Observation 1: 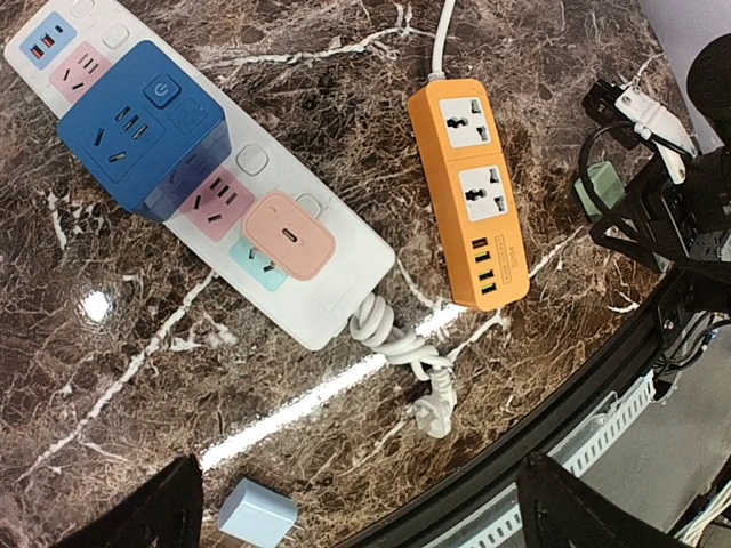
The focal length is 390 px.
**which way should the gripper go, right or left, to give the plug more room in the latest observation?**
right

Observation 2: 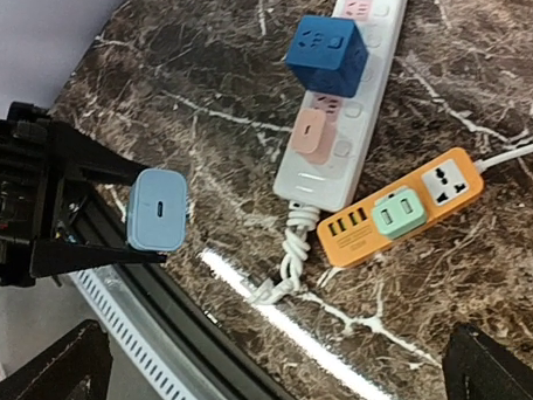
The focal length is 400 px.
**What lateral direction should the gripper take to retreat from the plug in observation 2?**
left

